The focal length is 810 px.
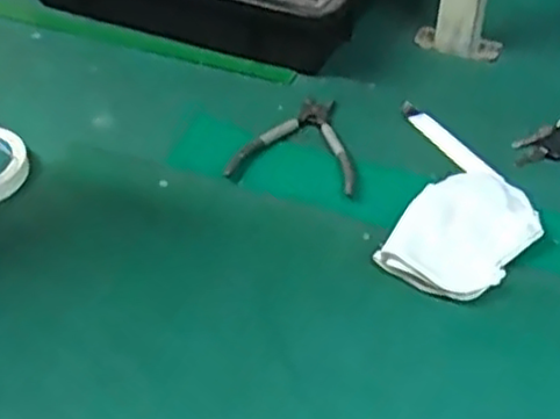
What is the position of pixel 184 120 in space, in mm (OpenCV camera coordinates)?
(-86, -80, 731)

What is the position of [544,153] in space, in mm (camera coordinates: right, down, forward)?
(235, -50, 710)

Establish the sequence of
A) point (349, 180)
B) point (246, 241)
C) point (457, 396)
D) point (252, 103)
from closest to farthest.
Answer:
point (457, 396) < point (246, 241) < point (349, 180) < point (252, 103)

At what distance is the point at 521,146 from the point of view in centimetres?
71.6

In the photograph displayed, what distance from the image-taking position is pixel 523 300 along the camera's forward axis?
0.568 metres

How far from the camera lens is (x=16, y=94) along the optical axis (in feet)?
2.488

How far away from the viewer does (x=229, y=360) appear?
1.708ft

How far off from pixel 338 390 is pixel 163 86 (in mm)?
382

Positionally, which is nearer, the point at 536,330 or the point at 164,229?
the point at 536,330

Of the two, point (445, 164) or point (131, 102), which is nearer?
point (445, 164)

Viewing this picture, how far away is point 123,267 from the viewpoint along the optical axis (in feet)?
1.892

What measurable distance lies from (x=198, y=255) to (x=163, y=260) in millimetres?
25

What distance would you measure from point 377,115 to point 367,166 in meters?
0.086

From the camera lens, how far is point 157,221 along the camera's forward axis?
24.43 inches

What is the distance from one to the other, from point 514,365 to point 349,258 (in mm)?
141

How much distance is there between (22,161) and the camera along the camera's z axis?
669mm

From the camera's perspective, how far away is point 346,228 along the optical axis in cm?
62.6

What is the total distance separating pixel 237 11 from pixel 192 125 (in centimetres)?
13.4

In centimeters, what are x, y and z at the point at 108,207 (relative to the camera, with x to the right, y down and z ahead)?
(-13.3, -0.2, 63.4)

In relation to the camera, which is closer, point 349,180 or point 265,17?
point 349,180

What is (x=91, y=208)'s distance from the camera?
630 millimetres

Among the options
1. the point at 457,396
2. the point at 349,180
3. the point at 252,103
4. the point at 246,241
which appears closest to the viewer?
the point at 457,396

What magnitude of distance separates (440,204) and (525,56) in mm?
316
